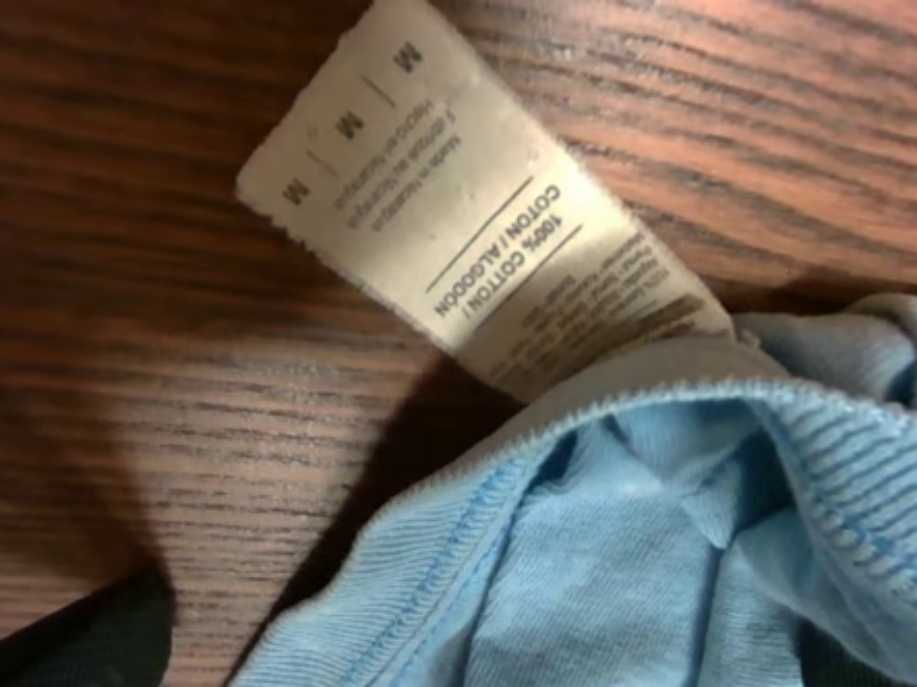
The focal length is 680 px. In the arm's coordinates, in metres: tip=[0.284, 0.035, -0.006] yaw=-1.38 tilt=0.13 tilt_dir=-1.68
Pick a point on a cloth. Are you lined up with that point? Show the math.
Cloth: at (864, 472)
Going straight down, the gripper lands at: (480, 592)
Offset right in the image ≈ 0.034 m
Offset up in the image ≈ 0.036 m
Image right, in the arm's axes = (cos(yaw), sin(yaw)) = (cos(-1.38), sin(-1.38)) = (0.190, -0.982)
Image up, in the arm's axes = (-sin(yaw), cos(yaw)) = (0.982, 0.190)
Move = offset right * image right + offset up * image up = 0.034 * (0.190, -0.982) + 0.036 * (0.982, 0.190) = (0.042, -0.027) m
New position = tip + move = (0.284, 0.035) + (0.042, -0.027) = (0.326, 0.008) m
Distance to move = sqrt(0.042^2 + (-0.027)^2) = 0.050 m
Lined up (within 0.02 m)? 0.050 >= 0.02, so no
